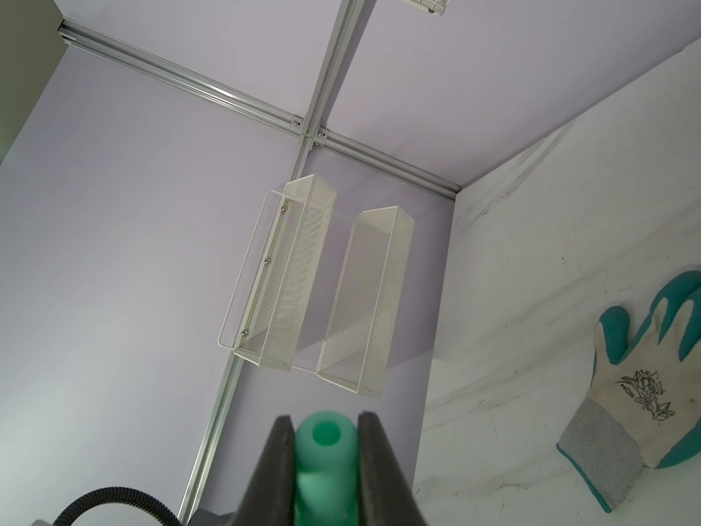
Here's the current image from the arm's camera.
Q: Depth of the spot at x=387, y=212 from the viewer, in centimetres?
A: ~65.5 cm.
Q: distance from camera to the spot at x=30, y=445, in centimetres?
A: ~52.6 cm.
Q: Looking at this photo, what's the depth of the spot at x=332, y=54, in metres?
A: ~0.525 m.
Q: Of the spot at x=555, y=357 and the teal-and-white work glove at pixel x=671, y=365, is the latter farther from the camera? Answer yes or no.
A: No.
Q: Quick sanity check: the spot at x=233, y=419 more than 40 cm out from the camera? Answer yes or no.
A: Yes.
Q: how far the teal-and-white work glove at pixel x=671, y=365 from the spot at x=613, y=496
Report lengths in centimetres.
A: ~13.2 cm.
